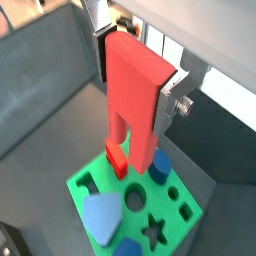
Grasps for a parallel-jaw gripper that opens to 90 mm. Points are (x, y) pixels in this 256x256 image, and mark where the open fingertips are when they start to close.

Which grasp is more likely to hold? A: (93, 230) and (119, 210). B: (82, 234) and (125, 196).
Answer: B

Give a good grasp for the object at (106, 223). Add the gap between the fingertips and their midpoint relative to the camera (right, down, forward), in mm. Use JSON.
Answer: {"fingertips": [[83, 239], [128, 202]], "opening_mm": 88, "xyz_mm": [-32, 122, 275]}

